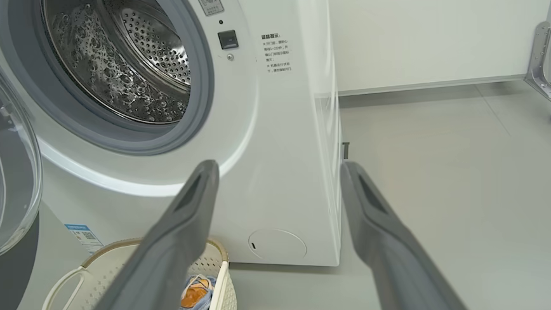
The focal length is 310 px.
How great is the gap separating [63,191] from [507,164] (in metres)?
0.961

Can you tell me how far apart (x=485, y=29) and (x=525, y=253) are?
60.8 cm

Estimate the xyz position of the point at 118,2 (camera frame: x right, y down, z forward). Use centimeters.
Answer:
(-36.3, -35.1, 68.8)

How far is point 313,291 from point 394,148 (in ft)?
1.537

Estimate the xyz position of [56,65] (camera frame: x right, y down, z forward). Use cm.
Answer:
(-36.3, -14.8, 49.5)

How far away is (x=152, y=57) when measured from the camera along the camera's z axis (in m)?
0.766

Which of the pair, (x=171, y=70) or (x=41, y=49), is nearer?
(x=41, y=49)

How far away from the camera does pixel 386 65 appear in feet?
3.077

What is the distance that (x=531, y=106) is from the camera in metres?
0.904

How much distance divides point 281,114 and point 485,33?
79.1 centimetres

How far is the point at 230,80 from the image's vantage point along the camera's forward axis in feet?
1.302

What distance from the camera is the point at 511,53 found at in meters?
0.883

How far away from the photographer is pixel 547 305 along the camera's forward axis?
49.4 cm

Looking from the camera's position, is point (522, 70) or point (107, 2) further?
point (522, 70)

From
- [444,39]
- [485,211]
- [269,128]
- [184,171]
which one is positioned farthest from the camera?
[444,39]

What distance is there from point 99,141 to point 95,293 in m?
0.275

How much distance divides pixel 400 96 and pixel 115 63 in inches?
35.14

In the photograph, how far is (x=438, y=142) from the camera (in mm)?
855

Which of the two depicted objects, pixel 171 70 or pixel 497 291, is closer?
pixel 497 291

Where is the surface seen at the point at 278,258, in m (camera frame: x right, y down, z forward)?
(0.005, 0.193, 0.596)

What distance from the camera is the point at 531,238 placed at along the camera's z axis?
1.931ft

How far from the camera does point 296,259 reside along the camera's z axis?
1.924ft

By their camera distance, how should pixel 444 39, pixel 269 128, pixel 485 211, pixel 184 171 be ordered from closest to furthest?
1. pixel 269 128
2. pixel 184 171
3. pixel 485 211
4. pixel 444 39
